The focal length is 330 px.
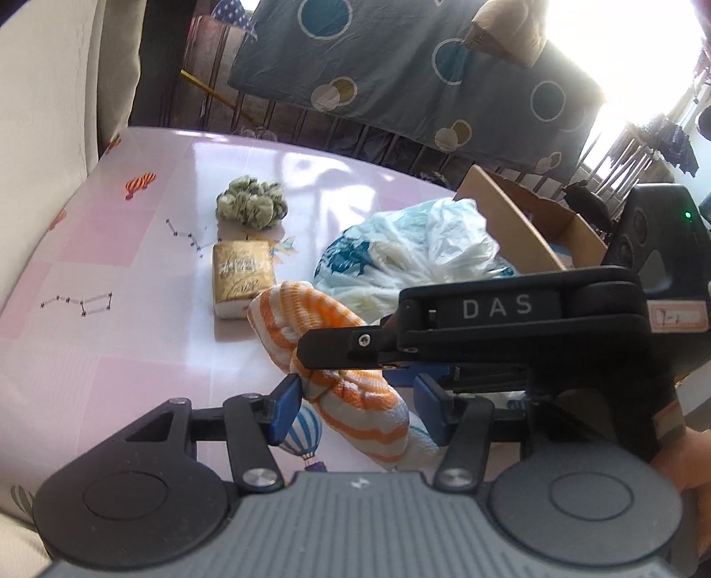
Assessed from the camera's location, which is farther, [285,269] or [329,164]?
[329,164]

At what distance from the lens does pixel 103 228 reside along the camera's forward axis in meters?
0.276

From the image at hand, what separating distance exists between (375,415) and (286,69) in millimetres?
1378

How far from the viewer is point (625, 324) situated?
0.212ft

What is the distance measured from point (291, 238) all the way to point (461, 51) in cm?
127.6

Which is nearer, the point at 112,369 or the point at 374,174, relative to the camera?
the point at 112,369

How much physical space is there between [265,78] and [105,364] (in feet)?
4.302

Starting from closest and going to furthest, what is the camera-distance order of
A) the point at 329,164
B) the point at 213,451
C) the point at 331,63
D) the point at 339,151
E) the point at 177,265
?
the point at 213,451 → the point at 177,265 → the point at 329,164 → the point at 331,63 → the point at 339,151

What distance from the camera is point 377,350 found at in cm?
11.4

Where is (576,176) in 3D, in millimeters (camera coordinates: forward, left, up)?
(1520, -1263, 738)

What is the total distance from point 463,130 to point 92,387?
1566mm

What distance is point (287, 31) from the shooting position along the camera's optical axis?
0.931m

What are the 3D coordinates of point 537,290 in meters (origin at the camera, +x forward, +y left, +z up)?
(0.079, -0.048, 0.003)

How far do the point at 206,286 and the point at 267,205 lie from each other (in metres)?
0.112

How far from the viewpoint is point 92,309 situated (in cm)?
22.0

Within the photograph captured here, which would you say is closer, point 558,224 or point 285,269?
point 285,269

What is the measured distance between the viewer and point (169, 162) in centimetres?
37.6

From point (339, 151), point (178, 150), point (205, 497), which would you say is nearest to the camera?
point (205, 497)

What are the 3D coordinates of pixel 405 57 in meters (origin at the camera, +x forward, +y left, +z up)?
(1.060, -0.188, 0.995)

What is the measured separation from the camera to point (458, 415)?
9.6 cm

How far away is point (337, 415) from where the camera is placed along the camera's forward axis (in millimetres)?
147

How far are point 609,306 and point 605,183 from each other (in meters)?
2.182

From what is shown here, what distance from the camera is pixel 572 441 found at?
6.9cm
